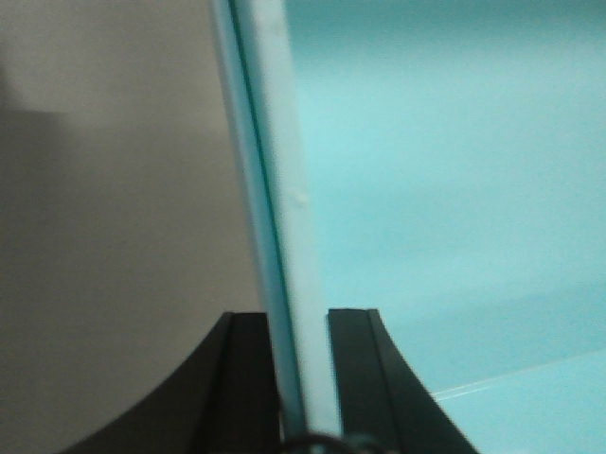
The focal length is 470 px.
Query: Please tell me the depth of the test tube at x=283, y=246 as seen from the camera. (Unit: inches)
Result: I can't see the test tube here.
Query: How far into the scene is the pale blue bin at x=454, y=189, counting from the camera in inches?
Result: 8.2 inches.
